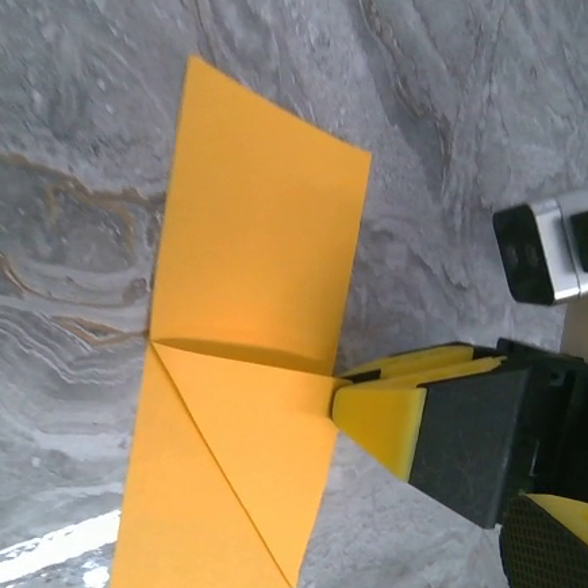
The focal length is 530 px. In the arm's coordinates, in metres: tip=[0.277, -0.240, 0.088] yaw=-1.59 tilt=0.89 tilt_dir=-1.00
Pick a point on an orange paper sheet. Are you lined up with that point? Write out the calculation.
Orange paper sheet: pixel (234, 433)
Going straight down, the gripper lands at: (49, 451)
Offset right in the image ≈ 0.070 m
Offset up in the image ≈ -0.005 m, ignoring height (the point only appears above the landing spot because of the viewpoint)
Image right, in the arm's axes = (cos(yaw), sin(yaw)) = (cos(-1.59), sin(-1.59)) = (-0.019, -1.000)
Image up, in the arm's axes = (-sin(yaw), cos(yaw)) = (1.000, -0.019)
Move = offset right * image right + offset up * image up = 0.070 * (-0.019, -1.000) + (-0.005) * (1.000, -0.019) = (-0.006, -0.070) m
New position = tip + move = (0.277, -0.240) + (-0.006, -0.070) = (0.271, -0.310) m
Length of the move = sqrt((-0.006)^2 + (-0.070)^2) = 0.070 m
Lined up (within 0.02 m)? 0.070 >= 0.02, so no
